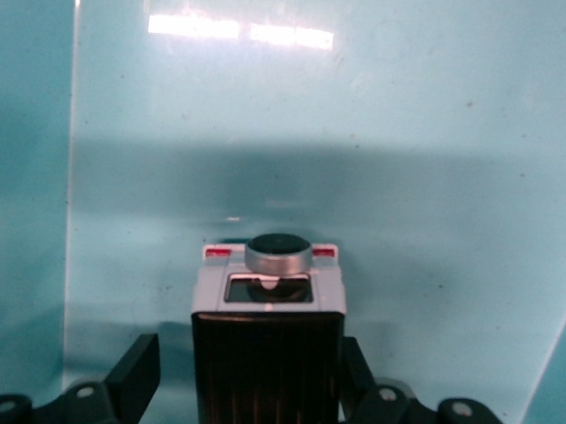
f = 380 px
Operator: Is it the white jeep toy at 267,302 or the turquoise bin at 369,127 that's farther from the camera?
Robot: the turquoise bin
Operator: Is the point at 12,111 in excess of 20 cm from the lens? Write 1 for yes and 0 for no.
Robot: 0
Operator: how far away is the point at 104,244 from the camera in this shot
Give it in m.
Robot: about 0.151 m
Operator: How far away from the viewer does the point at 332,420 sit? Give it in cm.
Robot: about 11.6 cm
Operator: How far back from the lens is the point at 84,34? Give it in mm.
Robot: about 131 mm
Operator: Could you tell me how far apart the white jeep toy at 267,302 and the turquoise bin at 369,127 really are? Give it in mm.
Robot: about 77 mm
